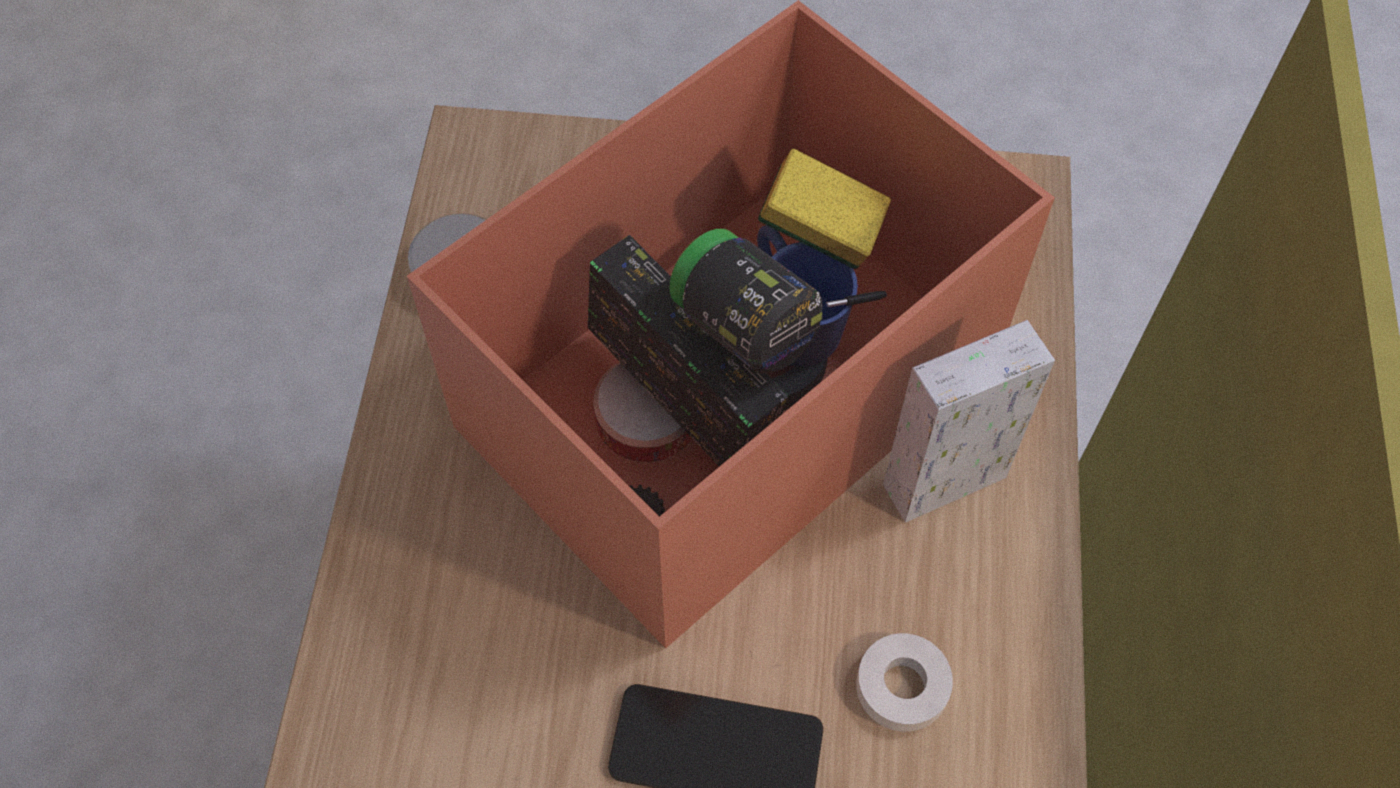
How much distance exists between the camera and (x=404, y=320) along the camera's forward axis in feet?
4.099

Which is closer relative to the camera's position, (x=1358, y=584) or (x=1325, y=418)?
(x=1358, y=584)

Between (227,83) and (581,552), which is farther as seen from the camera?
(227,83)

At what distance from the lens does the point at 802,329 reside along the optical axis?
1027 millimetres

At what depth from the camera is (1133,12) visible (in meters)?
2.376

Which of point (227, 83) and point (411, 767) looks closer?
point (411, 767)

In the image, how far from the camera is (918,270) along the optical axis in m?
1.235

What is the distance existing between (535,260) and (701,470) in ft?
0.714

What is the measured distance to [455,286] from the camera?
1.049m

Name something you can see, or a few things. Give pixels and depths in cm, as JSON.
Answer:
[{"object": "sponge", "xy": [824, 209], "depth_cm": 112.2}, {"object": "jar", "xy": [746, 300], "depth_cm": 100.4}]

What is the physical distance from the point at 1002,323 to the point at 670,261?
0.291 m

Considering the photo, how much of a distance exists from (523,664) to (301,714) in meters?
0.166

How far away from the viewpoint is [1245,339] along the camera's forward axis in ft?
4.084

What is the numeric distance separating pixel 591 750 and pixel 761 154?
0.519 metres

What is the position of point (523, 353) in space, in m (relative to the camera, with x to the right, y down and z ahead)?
(-0.144, -0.033, 1.188)

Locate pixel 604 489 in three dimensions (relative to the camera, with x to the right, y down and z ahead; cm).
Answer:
(-6.2, 6.2, 95.4)

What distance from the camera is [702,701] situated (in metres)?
1.076

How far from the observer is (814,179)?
3.704ft
